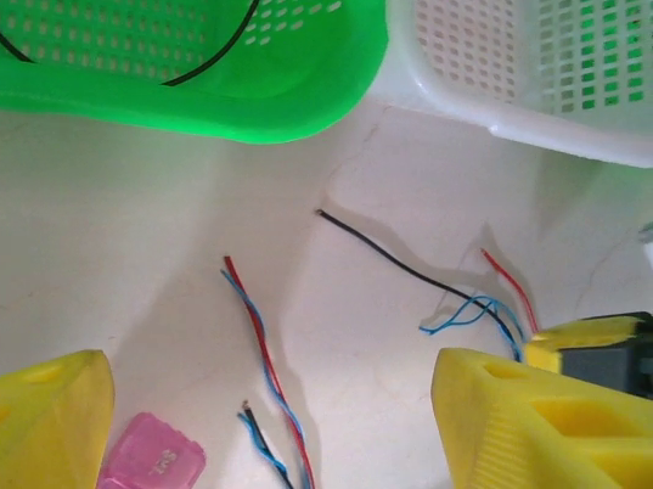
If the white basket seen at (522, 3) moves to the left, does it get farther from the gripper? Answer in JSON. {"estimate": false}
In the direction the gripper is pointing, would moving 20 cm take the fingertips beyond the white basket seen at (522, 3)? Answer in JSON. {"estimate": false}
